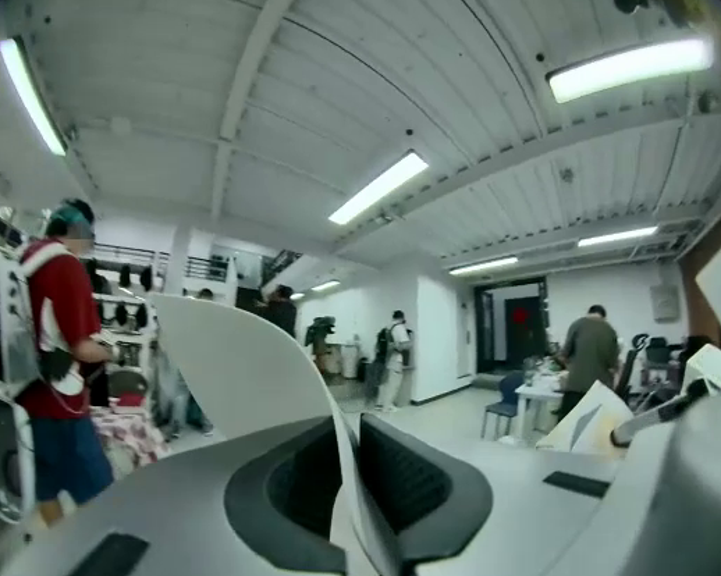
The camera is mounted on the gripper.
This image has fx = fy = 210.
Looking at this photo, would you say the spot at pixel (x=430, y=387) is nearer to the camera than the spot at pixel (x=519, y=374)?
no
Say which is more distant from the camera: the spot at pixel (x=352, y=297) or the spot at pixel (x=492, y=180).
the spot at pixel (x=352, y=297)
Estimate, in the real 3D scene, the distance from the spot at pixel (x=352, y=297) to the spot at pixel (x=519, y=374). Round it. Don't use digits.
twelve feet
Are the camera and the spot at pixel (x=372, y=116) separated by more than 7 feet?
no
the camera and the spot at pixel (x=270, y=148) less than 3.9 feet apart?
no
